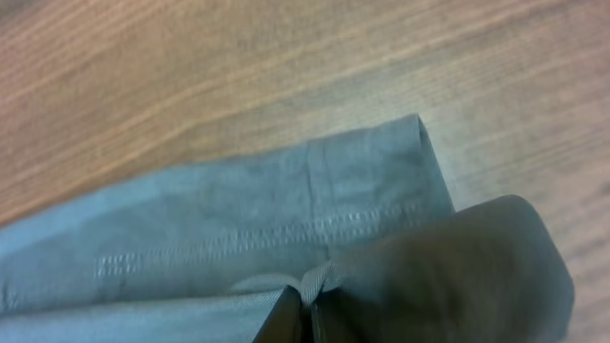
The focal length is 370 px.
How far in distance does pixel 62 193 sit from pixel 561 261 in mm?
277

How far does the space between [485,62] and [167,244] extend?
0.20 meters

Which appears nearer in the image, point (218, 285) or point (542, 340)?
point (542, 340)

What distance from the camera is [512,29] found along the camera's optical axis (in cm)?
18.4

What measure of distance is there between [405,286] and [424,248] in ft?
0.06

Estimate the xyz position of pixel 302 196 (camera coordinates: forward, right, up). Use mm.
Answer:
(192, -1, -13)

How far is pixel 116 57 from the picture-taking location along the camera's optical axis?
245 millimetres

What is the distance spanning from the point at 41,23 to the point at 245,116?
0.19 metres

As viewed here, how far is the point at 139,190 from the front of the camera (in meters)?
0.21

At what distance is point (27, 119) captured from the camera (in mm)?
254

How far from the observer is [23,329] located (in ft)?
0.71

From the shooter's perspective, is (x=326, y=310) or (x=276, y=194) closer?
(x=326, y=310)

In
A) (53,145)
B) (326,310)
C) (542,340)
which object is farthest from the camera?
(53,145)

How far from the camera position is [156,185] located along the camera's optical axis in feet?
0.70

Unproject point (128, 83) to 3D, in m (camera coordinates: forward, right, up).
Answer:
(0.238, -0.114, 0.057)

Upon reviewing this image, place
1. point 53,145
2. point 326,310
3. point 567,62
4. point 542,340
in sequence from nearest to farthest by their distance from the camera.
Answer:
1. point 326,310
2. point 542,340
3. point 567,62
4. point 53,145

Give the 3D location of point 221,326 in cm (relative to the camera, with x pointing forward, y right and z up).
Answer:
(18.7, -4.2, -7.8)

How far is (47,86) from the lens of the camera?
0.837 ft

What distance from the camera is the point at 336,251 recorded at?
0.18 meters

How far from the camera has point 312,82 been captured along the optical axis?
8.09 inches

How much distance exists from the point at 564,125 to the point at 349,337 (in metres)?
0.16

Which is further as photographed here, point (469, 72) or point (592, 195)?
point (469, 72)

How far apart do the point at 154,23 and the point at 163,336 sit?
193 millimetres
